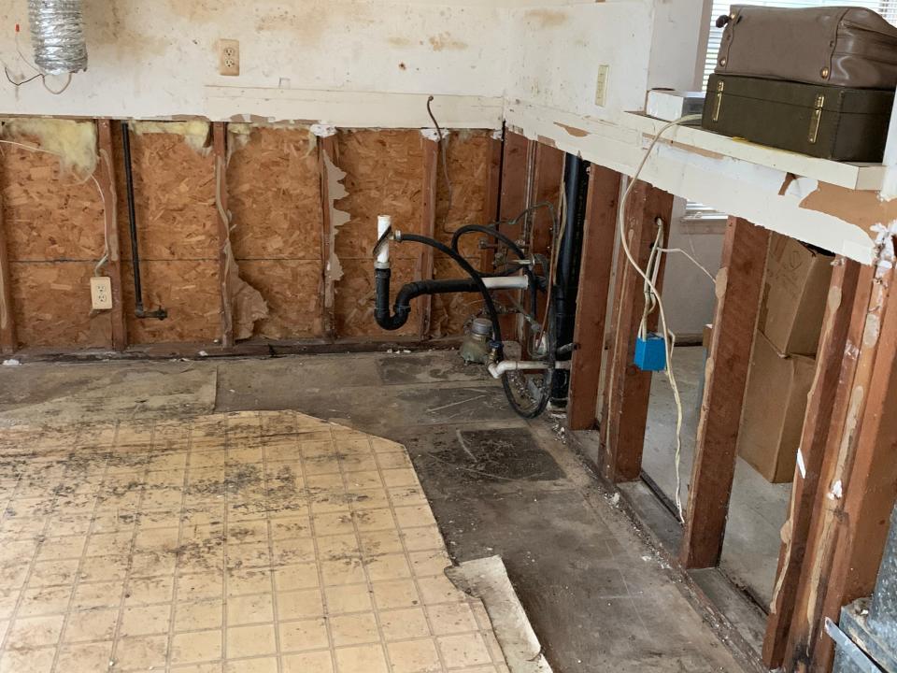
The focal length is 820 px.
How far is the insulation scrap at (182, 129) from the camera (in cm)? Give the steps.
Opposite edges: (129, 122), (210, 145)
Actual size ≈ 38.9 cm
Size in pixels = √((210 − 129)² + (145 − 122)²) = 84 px
Distance from the camera = focal length × actual size ÷ size in pixels = 820 × 38.9 ÷ 84 = 379.7 cm
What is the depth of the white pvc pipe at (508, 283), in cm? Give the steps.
Opposite edges: (483, 284), (528, 281)
Actual size ≈ 18.9 cm
Size in pixels = √((528 − 483)² + (284 − 281)²) = 45 px
Distance from the camera = focal length × actual size ÷ size in pixels = 820 × 18.9 ÷ 45 = 344.4 cm
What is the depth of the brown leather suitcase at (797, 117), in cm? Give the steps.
Opposite edges: (702, 108), (889, 127)
Actual size ≈ 38.1 cm
Size in pixels = √((889 − 702)² + (127 − 108)²) = 188 px
Distance from the camera = focal length × actual size ÷ size in pixels = 820 × 38.1 ÷ 188 = 166.2 cm
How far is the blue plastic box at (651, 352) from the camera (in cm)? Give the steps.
Opposite edges: (649, 332), (649, 372)
Actual size ≈ 13.0 cm
Size in pixels = 372 − 332 = 40 px
Distance from the camera = focal length × actual size ÷ size in pixels = 820 × 13.0 ÷ 40 = 266.5 cm
